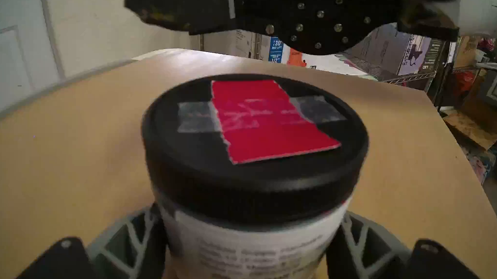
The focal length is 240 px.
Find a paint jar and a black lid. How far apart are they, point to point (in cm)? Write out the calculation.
Paint jar: pixel (252, 228), depth ≈ 6.1 cm
Black lid: pixel (191, 168), depth ≈ 5.6 cm
Difference across the image ≈ 2.2 cm
Depth difference = 6.1 − 5.6 = 0.5 cm
Straight-line distance = √(difference across the image² + depth difference²) = √(2.2² + 0.5²) = 2.3 cm
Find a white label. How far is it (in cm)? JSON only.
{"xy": [236, 270], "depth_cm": 7.1}
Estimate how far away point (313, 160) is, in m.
0.06
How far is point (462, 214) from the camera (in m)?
0.15
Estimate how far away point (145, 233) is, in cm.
8.4
